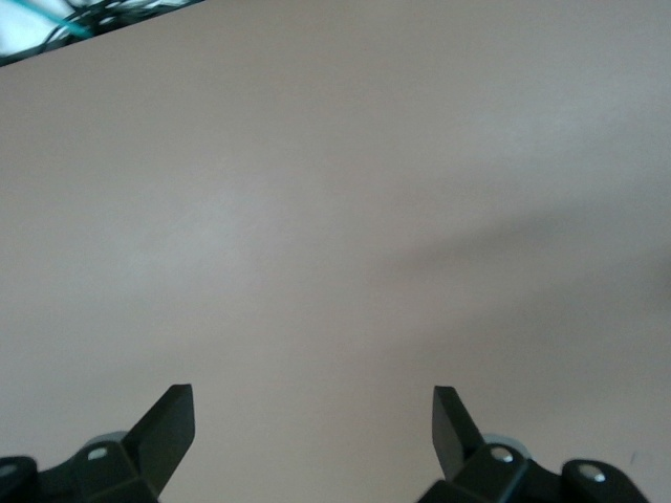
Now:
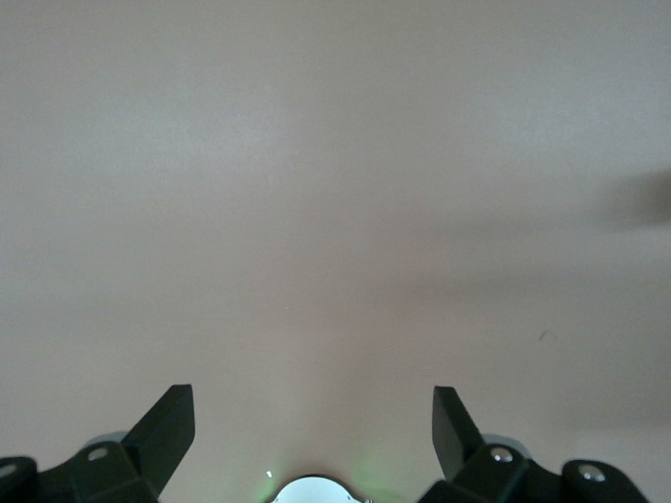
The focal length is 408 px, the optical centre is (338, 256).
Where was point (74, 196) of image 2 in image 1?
[52, 418]
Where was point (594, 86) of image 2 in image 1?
[613, 158]
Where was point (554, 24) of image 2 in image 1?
[543, 103]
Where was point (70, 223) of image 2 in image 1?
[53, 448]
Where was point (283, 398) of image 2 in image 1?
out of view
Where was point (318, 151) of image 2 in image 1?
[306, 310]
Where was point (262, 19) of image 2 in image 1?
[209, 184]
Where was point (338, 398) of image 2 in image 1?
out of view
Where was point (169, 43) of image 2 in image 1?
[115, 234]
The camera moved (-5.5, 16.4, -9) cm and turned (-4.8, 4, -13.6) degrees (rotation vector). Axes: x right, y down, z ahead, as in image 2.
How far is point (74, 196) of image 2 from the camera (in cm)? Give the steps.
In image 1: (52, 418)
Lens distortion: small
Corrected for the turn = (52, 418) rotated by (4.8, -4, 13.6) degrees = (-13, 311)
Parallax in y = 311 - 196 = 115 px
Pixels from centre = 311 - 256 = 55 px
Depth = (focal length · move down - pixels from centre · move ahead) / parallax = (408 · 16.4 - 55 · (-9)) / 115 = (6691.2 - (-495)) / 115 = 7186.2 / 115 = 62.5 cm
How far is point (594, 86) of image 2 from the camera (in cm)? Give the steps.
In image 1: (613, 158)
Lens distortion: small
Corrected for the turn = (613, 158) rotated by (4.8, -4, 13.6) degrees = (596, 190)
Parallax in y = 190 - 86 = 104 px
Pixels from centre = 190 - 256 = -66 px
Depth = (focal length · move down - pixels from centre · move ahead) / parallax = (408 · 16.4 - (-66) · (-9)) / 104 = (6691.2 - 594) / 104 = 6097.2 / 104 = 58.6 cm
